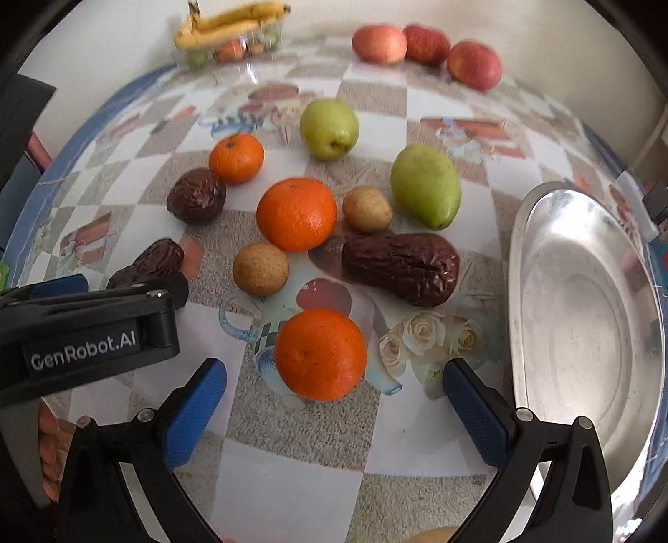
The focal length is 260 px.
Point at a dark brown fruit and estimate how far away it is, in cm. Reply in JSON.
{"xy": [416, 266], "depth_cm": 10.2}
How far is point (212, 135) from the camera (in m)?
0.18
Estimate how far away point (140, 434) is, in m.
0.05
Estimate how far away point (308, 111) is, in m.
0.14
